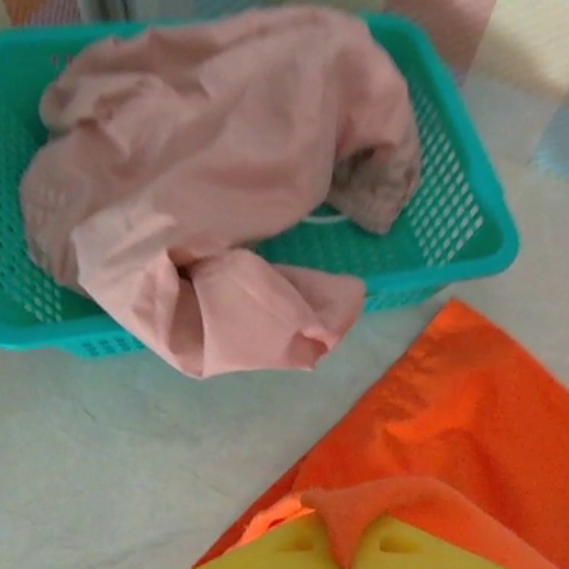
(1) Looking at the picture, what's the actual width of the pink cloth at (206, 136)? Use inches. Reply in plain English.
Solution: From the image, the width of the pink cloth at (206, 136) is estimated at 11 in.
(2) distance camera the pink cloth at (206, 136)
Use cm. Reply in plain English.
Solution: The pink cloth at (206, 136) sits 38 cm from the camera.
